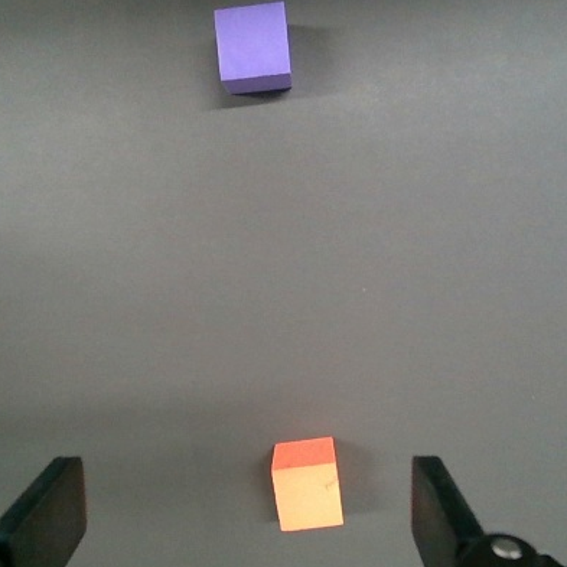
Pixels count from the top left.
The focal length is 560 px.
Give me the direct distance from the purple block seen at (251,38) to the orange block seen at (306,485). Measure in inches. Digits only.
16.0
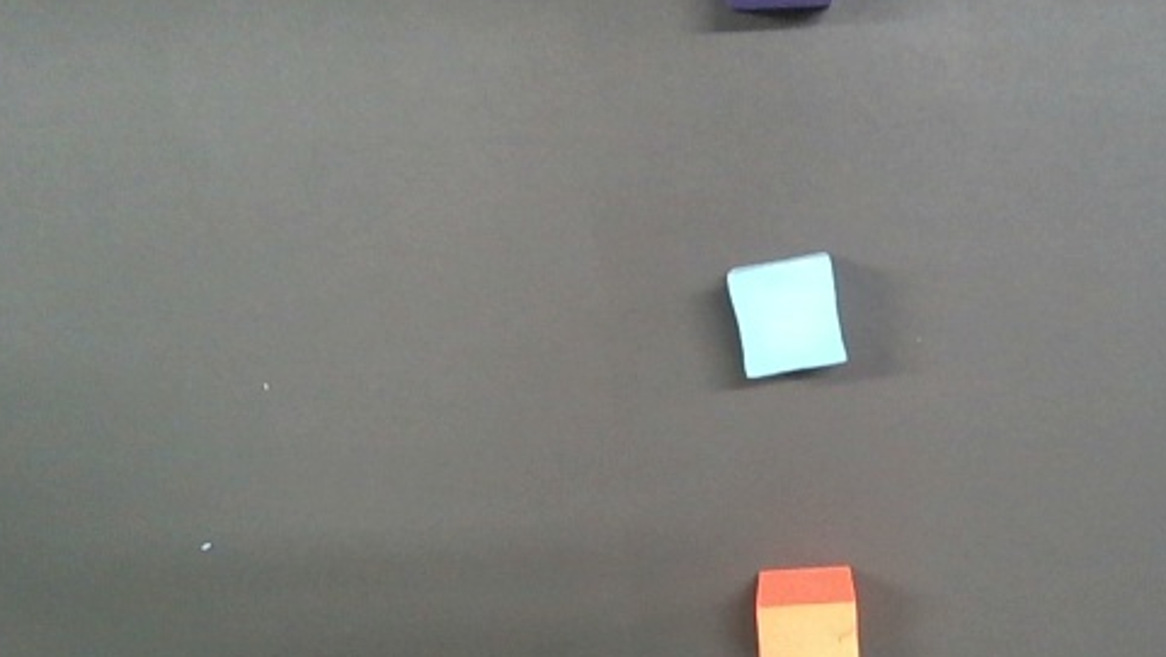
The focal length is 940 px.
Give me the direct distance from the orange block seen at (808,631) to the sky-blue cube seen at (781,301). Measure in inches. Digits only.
7.9
